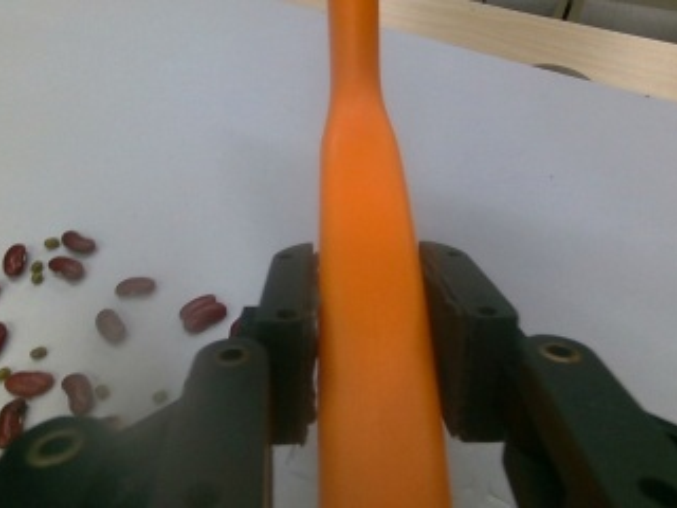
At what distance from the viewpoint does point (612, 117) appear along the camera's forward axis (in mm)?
234

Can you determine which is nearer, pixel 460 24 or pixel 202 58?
pixel 202 58

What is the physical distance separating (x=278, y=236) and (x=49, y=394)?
0.329ft

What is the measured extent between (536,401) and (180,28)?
323 millimetres

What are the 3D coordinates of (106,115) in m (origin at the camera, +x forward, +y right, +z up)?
(0.247, -0.127, 0.076)

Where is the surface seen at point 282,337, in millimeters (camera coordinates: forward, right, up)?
(74, -9, -14)

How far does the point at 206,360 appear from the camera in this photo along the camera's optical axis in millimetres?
67

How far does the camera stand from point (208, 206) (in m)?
0.204

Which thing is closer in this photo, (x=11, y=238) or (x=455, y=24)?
(x=11, y=238)

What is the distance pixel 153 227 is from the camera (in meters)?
0.198

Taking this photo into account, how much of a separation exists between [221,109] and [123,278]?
0.368 ft

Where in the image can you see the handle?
(364,159)

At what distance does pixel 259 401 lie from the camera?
5.9 centimetres

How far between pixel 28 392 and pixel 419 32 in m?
0.315

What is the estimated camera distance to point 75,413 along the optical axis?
14.8 cm

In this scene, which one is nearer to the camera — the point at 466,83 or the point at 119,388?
the point at 119,388

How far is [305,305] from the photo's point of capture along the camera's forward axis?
7.8 cm

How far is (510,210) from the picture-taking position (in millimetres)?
199
